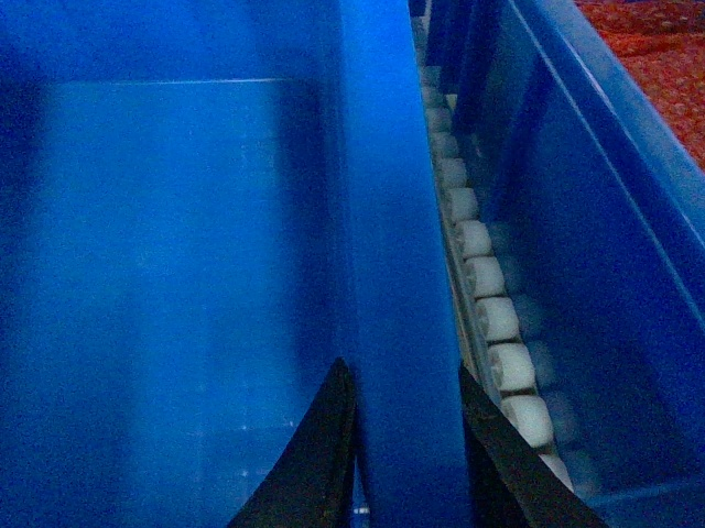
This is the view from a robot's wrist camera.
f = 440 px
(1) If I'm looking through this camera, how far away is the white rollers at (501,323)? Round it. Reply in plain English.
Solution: From the lens, the white rollers at (501,323) is about 30 cm away.
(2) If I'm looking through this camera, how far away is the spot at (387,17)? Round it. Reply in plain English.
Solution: From the lens, the spot at (387,17) is about 10 cm away.
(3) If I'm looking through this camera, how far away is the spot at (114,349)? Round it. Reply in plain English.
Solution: From the lens, the spot at (114,349) is about 22 cm away.
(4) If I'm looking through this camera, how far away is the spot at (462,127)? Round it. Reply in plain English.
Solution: From the lens, the spot at (462,127) is about 34 cm away.
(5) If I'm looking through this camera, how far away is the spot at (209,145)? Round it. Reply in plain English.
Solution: From the lens, the spot at (209,145) is about 26 cm away.
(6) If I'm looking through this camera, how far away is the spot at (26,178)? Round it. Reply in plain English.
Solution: From the lens, the spot at (26,178) is about 25 cm away.
